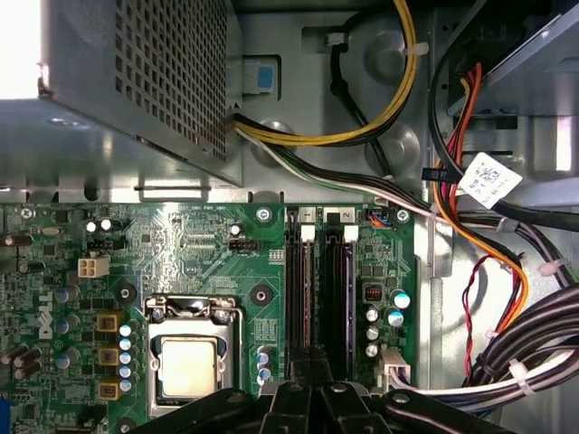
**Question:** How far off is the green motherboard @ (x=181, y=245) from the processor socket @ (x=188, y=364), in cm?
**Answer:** Approximately 6.3 cm.

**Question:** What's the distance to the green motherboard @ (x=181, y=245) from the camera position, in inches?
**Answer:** I'd estimate 7.6 in.

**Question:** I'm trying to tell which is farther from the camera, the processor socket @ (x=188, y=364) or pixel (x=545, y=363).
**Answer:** The processor socket @ (x=188, y=364) is the farther one.

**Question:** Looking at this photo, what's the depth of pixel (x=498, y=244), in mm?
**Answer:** 164 mm from the camera.

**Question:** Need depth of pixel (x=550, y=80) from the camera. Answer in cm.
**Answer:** 14.1 cm, roughly.

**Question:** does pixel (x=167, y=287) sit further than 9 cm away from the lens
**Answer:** Yes

